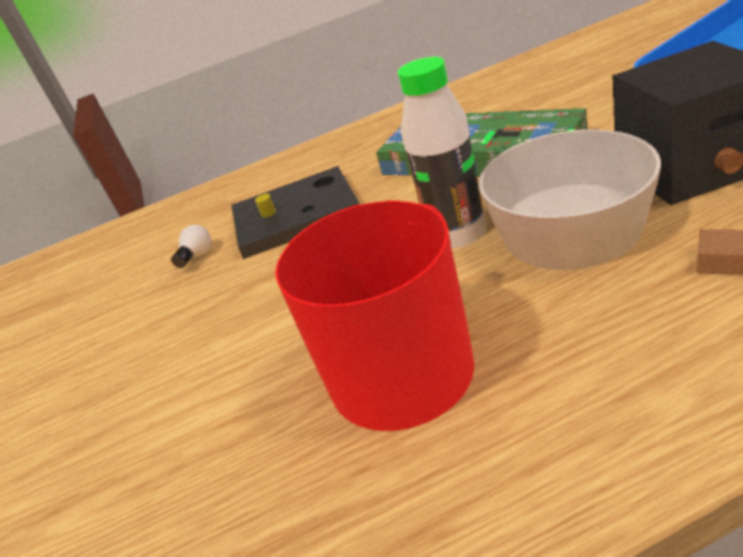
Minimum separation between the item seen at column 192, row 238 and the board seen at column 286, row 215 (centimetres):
2.1
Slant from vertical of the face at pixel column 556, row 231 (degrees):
11
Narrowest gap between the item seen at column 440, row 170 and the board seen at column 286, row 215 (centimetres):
6.9
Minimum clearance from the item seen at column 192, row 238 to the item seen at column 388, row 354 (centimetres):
19.1
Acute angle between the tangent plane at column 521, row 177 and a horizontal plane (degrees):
77
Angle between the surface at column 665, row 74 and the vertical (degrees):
90
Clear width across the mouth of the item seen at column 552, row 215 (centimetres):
10.7
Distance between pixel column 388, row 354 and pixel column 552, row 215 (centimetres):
19.9
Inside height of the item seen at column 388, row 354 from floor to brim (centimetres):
8.3
